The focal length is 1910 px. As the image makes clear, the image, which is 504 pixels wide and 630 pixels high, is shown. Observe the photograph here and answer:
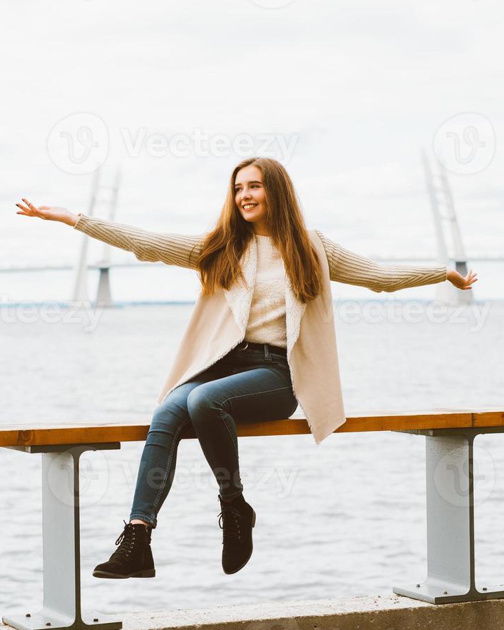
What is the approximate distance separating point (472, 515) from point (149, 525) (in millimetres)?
920

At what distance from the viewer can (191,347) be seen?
187 inches

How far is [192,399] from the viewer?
14.0 feet

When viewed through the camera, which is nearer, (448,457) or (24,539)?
(448,457)

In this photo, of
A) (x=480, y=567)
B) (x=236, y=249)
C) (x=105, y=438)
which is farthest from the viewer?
(x=480, y=567)

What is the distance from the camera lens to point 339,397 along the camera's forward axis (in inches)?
180

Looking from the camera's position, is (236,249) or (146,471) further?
(236,249)

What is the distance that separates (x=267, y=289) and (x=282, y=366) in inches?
8.6

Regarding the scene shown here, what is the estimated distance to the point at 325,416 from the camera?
448cm

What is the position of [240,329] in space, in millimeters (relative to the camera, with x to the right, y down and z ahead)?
(-29, 34, 4617)

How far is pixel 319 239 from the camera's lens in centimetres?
490

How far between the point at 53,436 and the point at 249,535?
60cm

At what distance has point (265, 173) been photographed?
4.90 m

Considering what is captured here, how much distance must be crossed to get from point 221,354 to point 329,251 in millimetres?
491

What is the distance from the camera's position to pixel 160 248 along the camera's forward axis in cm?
466

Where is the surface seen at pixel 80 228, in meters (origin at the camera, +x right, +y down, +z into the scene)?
(-0.40, -0.20, 4.49)

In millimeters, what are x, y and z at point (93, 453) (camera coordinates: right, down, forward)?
(-2023, 1772, 24406)

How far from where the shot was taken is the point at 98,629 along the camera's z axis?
4.00m

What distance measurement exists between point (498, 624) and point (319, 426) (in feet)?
2.14

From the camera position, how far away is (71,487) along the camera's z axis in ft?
13.1

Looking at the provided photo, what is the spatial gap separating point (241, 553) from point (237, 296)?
718 mm

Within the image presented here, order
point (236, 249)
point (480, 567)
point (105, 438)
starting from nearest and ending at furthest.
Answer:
point (105, 438)
point (236, 249)
point (480, 567)
